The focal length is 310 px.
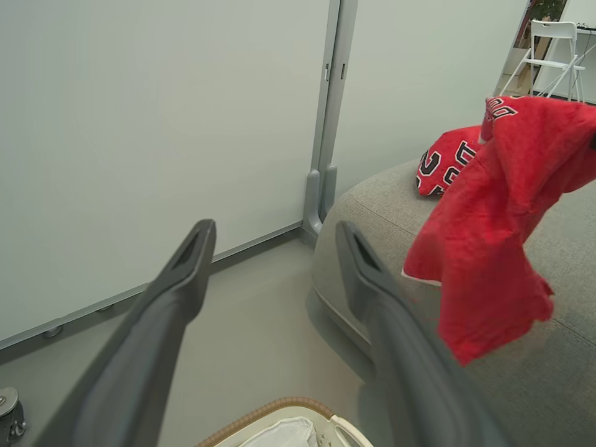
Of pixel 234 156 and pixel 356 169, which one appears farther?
pixel 356 169

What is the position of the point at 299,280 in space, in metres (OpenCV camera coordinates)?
(0.005, 0.150, 0.806)

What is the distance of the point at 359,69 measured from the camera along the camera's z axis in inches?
29.73

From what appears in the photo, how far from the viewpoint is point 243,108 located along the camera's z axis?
59.5 centimetres

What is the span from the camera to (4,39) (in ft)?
1.03

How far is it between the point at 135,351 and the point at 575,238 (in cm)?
53.8

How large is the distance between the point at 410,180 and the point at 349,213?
0.12 metres

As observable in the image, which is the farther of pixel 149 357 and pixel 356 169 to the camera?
pixel 356 169

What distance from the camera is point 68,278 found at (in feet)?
1.70

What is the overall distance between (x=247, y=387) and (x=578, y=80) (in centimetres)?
400.3

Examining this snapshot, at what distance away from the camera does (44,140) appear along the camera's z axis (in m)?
0.40

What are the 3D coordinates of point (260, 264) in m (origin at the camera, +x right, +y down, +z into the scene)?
(-0.103, 0.112, 0.840)

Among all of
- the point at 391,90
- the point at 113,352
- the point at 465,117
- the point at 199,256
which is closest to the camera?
the point at 113,352

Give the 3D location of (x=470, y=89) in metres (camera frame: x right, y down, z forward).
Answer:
(0.654, -0.509, 1.180)

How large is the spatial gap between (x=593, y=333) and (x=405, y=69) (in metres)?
0.77

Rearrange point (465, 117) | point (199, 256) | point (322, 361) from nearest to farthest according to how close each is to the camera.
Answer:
1. point (199, 256)
2. point (322, 361)
3. point (465, 117)

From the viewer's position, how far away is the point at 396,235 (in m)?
0.47

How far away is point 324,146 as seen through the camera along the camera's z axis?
814 millimetres

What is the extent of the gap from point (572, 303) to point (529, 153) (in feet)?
0.74

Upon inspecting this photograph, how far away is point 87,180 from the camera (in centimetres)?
46.2

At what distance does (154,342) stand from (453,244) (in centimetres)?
28.1

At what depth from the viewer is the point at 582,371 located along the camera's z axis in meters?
0.33

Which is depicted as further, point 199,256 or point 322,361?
point 322,361
